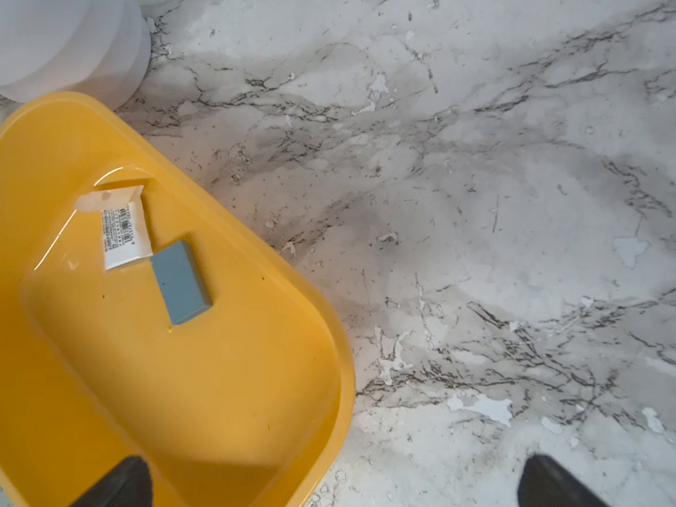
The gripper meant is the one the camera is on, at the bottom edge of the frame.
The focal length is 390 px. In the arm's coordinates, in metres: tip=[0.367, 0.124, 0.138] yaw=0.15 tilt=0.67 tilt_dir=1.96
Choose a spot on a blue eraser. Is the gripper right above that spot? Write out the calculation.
Blue eraser: pixel (181, 285)
Spot straight below the gripper: (368, 400)
Gap right in the picture ≈ -0.114 m
Gap up in the picture ≈ 0.061 m
Picture right, in the arm's axes = (cos(yaw), sin(yaw)) = (cos(0.15), sin(0.15)) = (0.989, 0.149)
Picture up, in the arm's axes = (-sin(yaw), cos(yaw)) = (-0.149, 0.989)
Move = gap right × picture right + gap up × picture up = -0.114 × (0.989, 0.149) + 0.061 × (-0.149, 0.989) = (-0.122, 0.043) m
Goal = tip + move = (0.367, 0.124) + (-0.122, 0.043) = (0.245, 0.167) m
Distance to move = √((-0.122)² + 0.043²) = 0.129 m
Lined up (within 0.02 m)? 0.129 ≥ 0.02, so no
